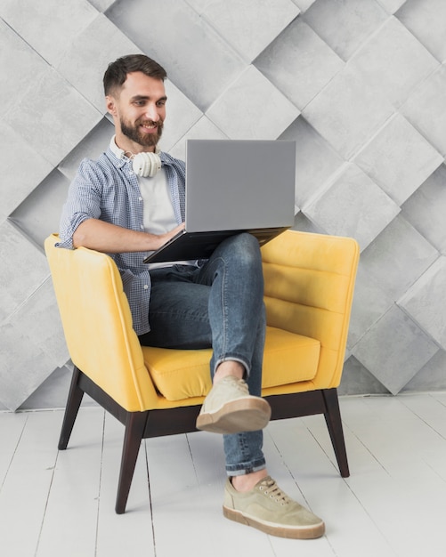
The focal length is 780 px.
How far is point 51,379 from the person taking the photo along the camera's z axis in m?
2.45

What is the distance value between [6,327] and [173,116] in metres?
0.80

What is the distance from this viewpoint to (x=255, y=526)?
5.15 feet

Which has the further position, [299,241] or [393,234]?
[393,234]

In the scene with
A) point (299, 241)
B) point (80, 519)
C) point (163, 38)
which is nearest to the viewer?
point (80, 519)

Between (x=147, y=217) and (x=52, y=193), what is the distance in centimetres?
55

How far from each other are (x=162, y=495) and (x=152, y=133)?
88 centimetres

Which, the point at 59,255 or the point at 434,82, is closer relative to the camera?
the point at 59,255

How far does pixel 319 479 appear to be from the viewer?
6.07 feet

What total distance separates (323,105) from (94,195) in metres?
0.91

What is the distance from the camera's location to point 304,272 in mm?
1912

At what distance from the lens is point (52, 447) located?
2.10 m

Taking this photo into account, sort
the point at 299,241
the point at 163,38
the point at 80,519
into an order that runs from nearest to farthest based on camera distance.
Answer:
1. the point at 80,519
2. the point at 299,241
3. the point at 163,38

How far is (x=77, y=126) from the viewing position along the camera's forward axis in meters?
2.29

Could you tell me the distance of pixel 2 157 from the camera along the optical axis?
227 cm

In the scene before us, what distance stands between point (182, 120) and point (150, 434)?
1048mm

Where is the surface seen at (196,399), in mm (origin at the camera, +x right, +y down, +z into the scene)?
(-57, 259, 1674)

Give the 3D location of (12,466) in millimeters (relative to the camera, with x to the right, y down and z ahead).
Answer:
(-522, 467, 1948)

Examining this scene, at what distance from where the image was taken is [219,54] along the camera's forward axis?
7.76 feet

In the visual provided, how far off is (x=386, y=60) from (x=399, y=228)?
53 cm

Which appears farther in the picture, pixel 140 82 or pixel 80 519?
pixel 140 82

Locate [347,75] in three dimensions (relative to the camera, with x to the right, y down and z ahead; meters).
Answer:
(0.39, -0.63, 2.43)

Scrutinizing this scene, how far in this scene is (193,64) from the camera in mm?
2363
